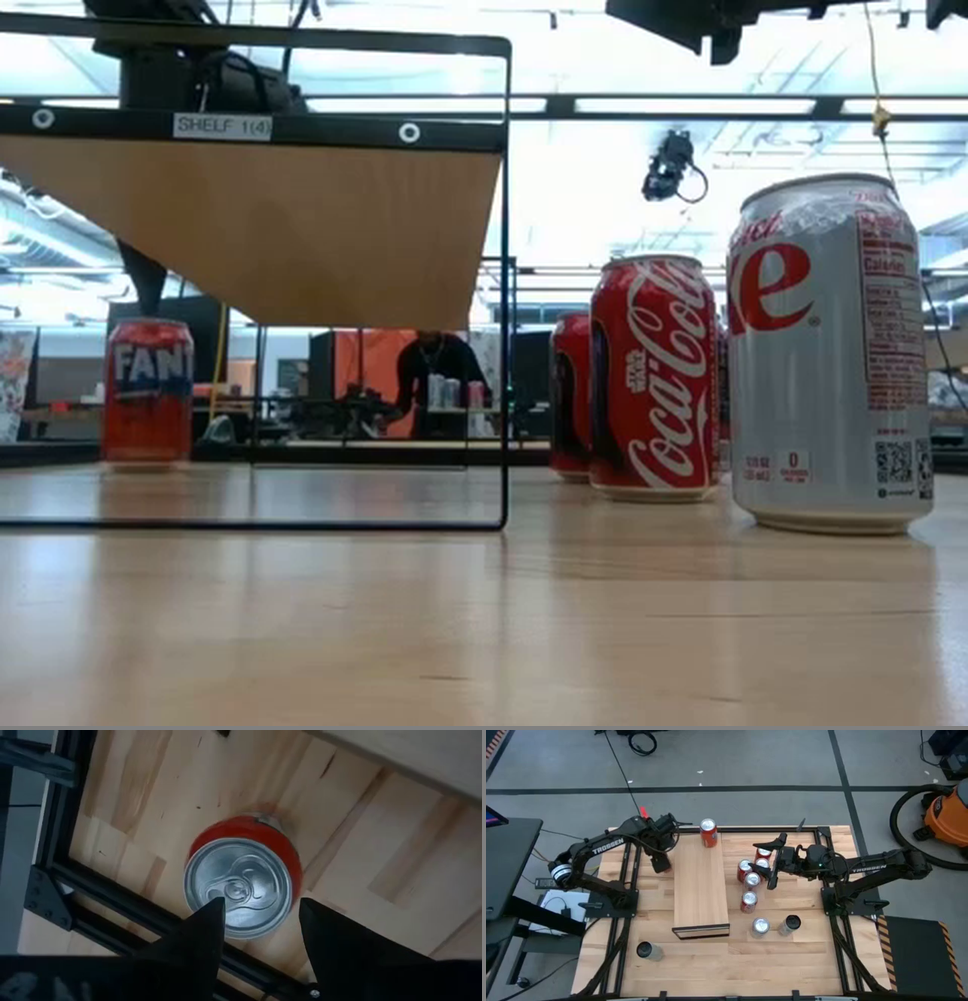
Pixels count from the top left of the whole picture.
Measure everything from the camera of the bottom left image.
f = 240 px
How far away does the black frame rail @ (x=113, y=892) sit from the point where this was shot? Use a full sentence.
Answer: The distance between the camera and the black frame rail @ (x=113, y=892) comes out to 0.269 m.
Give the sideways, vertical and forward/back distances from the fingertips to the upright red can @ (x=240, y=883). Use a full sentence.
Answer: The displacement from the fingertips to the upright red can @ (x=240, y=883) in the end-effector frame is 0.011 m left, 0.003 m up and 0.023 m forward.
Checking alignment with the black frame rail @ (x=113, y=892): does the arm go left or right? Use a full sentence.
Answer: Relative to my fingers, the black frame rail @ (x=113, y=892) is on my left.
